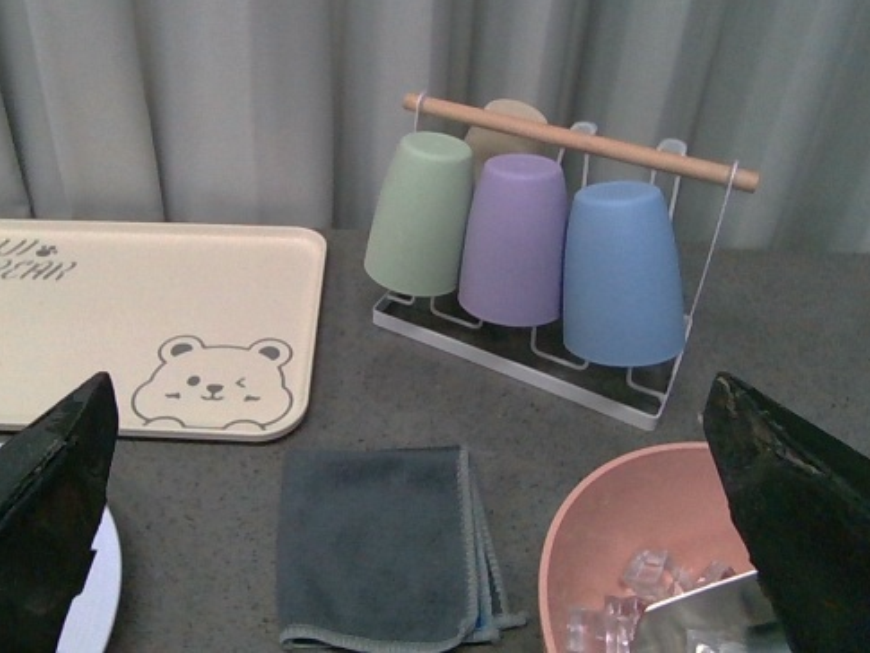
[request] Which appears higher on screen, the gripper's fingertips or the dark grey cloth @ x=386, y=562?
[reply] The gripper's fingertips.
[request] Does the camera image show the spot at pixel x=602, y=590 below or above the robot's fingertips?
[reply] Below.
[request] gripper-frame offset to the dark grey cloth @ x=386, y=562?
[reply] 0.7 inches right; 11.5 inches down; 7.0 inches forward.
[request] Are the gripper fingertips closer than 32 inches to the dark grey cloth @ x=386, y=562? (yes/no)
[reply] Yes.
